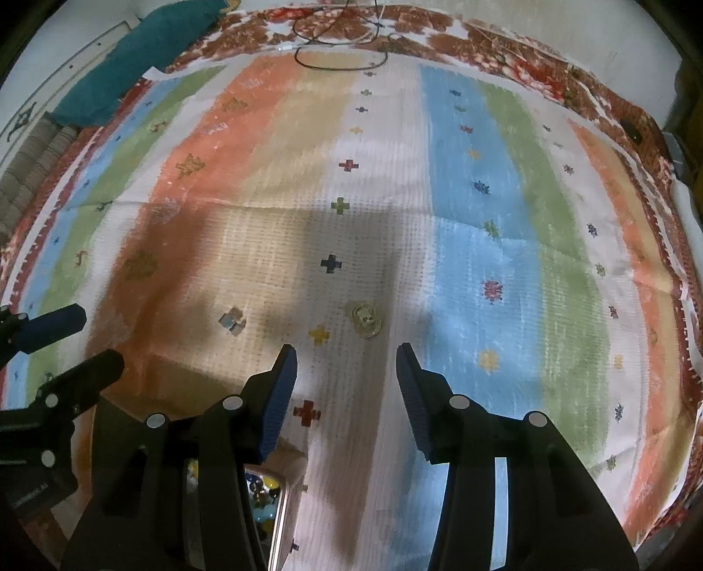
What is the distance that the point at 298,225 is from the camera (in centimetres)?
22.6

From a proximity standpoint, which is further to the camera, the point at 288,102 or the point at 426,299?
the point at 288,102

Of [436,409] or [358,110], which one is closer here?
[436,409]

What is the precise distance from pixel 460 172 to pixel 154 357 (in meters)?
0.344

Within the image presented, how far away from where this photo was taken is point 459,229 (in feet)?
0.733

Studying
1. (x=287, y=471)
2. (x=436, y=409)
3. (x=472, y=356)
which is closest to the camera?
(x=436, y=409)

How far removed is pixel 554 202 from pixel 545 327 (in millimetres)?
169

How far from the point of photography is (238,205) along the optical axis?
235 mm

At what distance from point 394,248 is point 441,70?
1.386 ft

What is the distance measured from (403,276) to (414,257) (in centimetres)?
2.0

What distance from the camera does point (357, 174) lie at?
24.8 centimetres

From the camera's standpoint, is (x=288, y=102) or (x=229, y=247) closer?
(x=229, y=247)

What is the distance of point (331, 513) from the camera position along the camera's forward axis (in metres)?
0.141

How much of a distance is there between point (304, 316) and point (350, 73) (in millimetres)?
391

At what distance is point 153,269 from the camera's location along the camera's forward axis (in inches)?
8.12

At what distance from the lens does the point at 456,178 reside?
250 mm

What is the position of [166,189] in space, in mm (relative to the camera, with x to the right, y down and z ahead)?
(-211, -111, 241)

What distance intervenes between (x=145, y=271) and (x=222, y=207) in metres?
0.100

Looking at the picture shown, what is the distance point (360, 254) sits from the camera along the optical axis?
21.7cm

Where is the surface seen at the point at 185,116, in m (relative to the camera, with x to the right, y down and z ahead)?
(-0.256, -0.265, 0.298)

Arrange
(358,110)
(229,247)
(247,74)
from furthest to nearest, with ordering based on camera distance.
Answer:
(247,74), (358,110), (229,247)

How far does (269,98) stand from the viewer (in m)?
0.305

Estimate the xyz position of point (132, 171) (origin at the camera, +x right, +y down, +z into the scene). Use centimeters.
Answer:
(-30.8, -16.3, 25.9)
